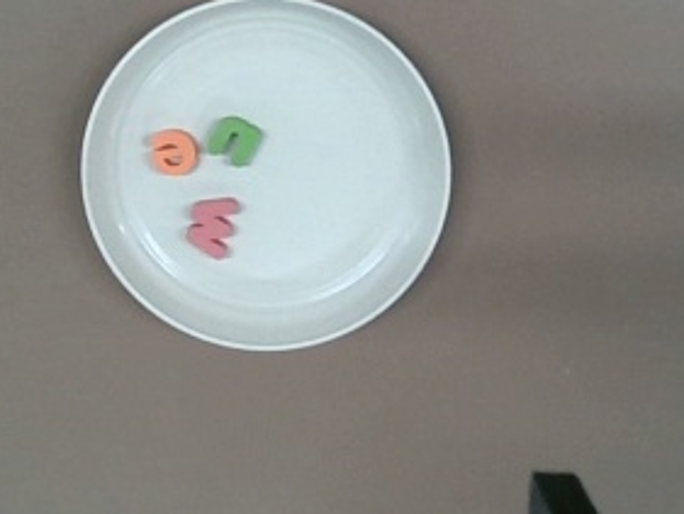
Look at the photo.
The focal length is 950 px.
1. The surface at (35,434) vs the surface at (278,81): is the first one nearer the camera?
no
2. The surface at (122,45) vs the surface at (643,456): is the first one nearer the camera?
yes
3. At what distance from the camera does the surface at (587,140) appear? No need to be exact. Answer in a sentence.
From the look of it, the surface at (587,140) is 53 centimeters from the camera.
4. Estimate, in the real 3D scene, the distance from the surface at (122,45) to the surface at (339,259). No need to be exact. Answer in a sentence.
The direct distance between the surface at (122,45) and the surface at (339,259) works out to 17 centimeters.
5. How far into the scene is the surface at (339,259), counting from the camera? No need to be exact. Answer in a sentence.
The depth of the surface at (339,259) is 54 centimeters.
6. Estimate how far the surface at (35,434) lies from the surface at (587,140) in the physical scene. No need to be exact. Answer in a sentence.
The direct distance between the surface at (587,140) and the surface at (35,434) works out to 37 centimeters.
